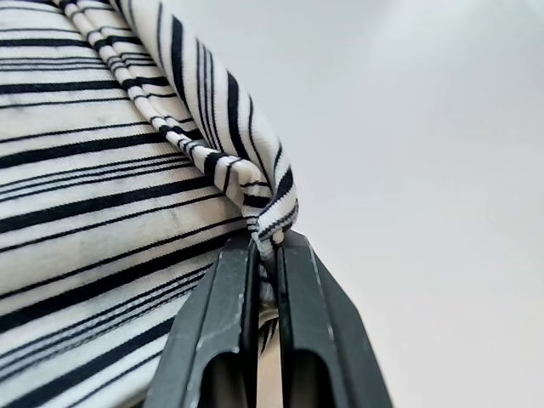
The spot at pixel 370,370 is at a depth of 0.053 meters.
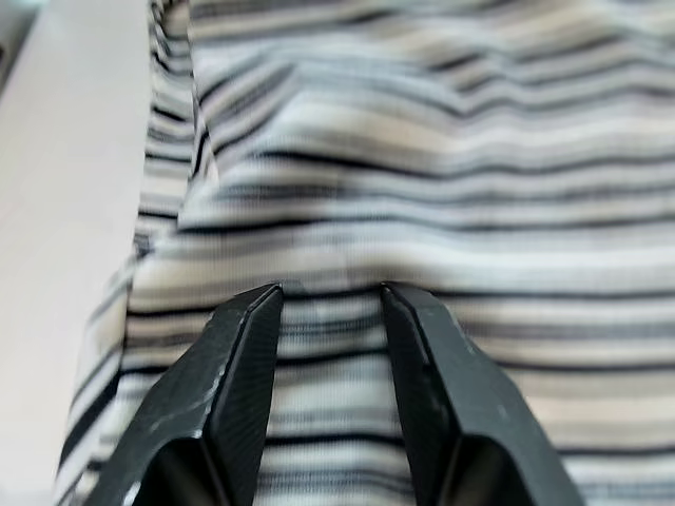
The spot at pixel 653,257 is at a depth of 0.092 meters.
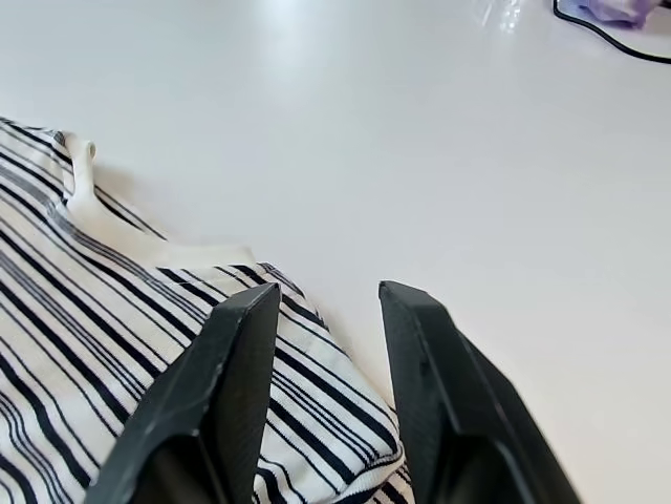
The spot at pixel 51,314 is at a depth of 0.162 meters.
